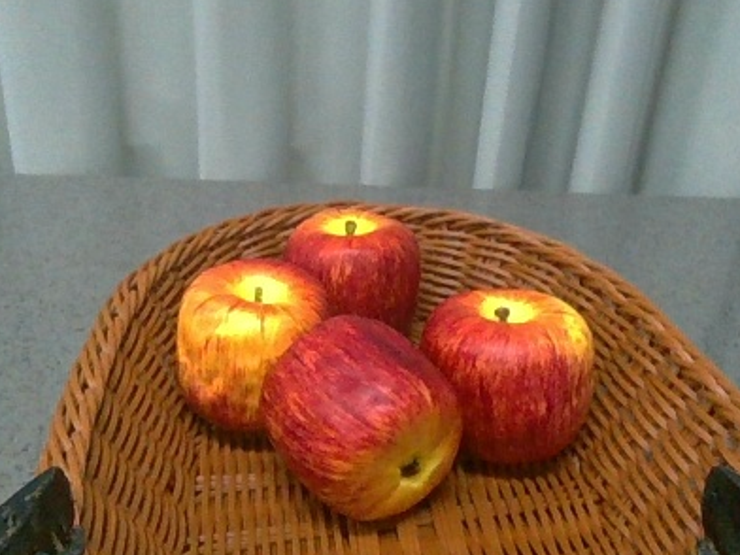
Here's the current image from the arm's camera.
Operator: Is the breadth of the apple @ 363,414 smaller than 4.1 inches? Answer in JSON.
Robot: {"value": true}
Operator: Checking: how far is the apple @ 363,414 from my camera right now (inches)? No need to be exact. Answer in JSON.
Robot: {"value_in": 10}
